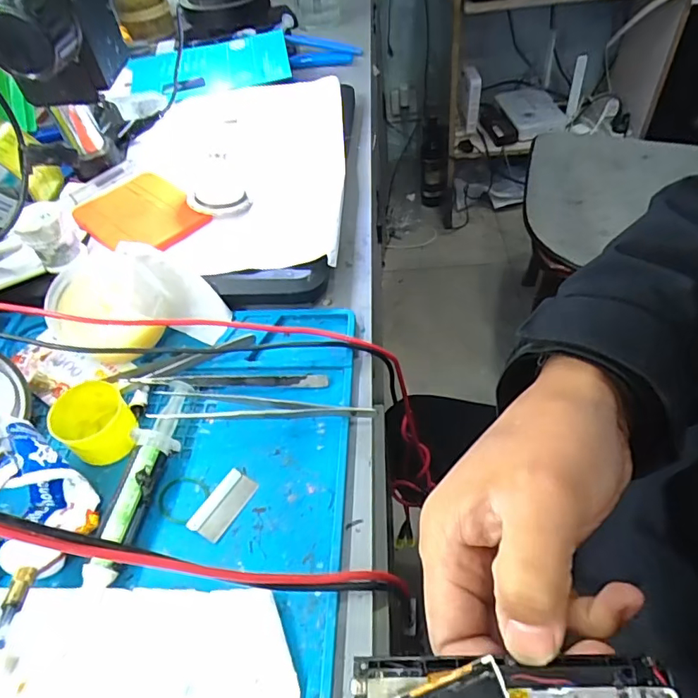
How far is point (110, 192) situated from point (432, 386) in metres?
0.968

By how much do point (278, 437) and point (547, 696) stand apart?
193mm

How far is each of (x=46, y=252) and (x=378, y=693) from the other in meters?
0.357

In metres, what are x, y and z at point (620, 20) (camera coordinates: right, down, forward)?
(0.831, -1.008, 1.559)

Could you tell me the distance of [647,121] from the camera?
1.417m

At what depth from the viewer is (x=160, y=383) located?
1.068 ft

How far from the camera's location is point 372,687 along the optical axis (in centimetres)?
16.2

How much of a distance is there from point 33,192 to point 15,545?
0.294m

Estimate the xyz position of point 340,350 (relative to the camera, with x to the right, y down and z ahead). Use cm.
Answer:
(-0.5, 0.1, 34.2)

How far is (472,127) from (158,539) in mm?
1495

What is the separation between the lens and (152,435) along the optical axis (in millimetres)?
293

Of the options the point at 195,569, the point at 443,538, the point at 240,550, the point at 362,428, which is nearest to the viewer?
the point at 443,538

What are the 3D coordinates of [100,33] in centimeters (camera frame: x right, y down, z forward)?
(-18.0, -22.8, 36.8)

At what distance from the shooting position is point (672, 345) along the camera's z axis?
9.52 inches

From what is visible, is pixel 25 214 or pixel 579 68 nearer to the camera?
pixel 25 214

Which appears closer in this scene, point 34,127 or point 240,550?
point 240,550

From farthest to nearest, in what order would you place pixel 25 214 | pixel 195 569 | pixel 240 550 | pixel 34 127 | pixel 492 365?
1. pixel 492 365
2. pixel 34 127
3. pixel 25 214
4. pixel 240 550
5. pixel 195 569

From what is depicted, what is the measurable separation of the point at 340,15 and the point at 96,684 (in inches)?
29.51

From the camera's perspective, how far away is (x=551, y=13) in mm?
1416

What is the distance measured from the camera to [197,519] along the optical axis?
0.278m

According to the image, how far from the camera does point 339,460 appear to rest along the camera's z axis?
0.297 meters

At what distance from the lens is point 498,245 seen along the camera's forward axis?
1626 mm

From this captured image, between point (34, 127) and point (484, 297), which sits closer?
point (34, 127)
